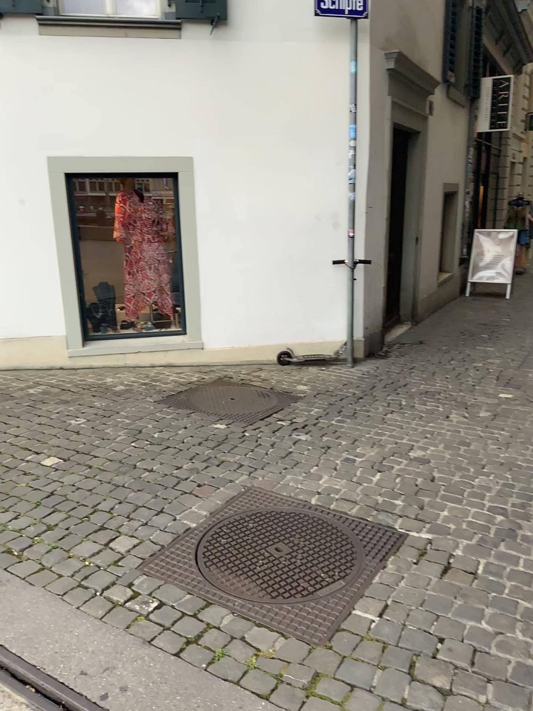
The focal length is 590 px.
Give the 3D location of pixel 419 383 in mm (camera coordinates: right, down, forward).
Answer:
(1266, 293, 4875)

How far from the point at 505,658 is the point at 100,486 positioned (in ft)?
6.30

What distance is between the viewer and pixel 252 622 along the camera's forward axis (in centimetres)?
195

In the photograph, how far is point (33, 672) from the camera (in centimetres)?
173

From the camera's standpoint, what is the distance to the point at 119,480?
2.97m

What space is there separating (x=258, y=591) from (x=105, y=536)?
2.43 ft

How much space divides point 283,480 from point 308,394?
165cm

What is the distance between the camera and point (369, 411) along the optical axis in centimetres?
416

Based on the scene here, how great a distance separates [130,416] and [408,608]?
239cm

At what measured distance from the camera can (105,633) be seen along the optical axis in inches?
74.0

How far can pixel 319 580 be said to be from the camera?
2.18 m

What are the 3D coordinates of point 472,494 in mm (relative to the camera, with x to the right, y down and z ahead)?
(1014, 719, 2906)

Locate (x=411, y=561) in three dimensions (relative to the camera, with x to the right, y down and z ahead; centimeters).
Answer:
(57, 83, 230)

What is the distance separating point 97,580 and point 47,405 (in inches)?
87.1

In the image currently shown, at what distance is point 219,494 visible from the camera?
286 cm

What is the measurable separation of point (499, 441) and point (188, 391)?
2.26 meters

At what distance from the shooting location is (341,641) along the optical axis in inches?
73.2

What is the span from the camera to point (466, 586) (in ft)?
7.00
